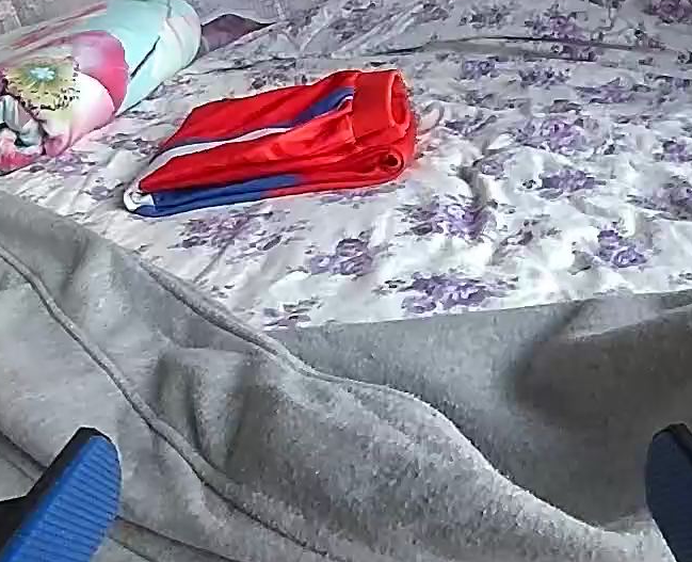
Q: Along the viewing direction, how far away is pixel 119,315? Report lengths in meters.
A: 0.320 m
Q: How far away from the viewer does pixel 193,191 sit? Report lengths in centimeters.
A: 50.5 cm
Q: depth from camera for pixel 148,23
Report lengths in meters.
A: 0.818 m
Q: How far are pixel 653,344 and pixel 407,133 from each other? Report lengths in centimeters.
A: 35.9 cm
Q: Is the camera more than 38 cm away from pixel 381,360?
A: no
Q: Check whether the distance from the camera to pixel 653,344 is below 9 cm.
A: no
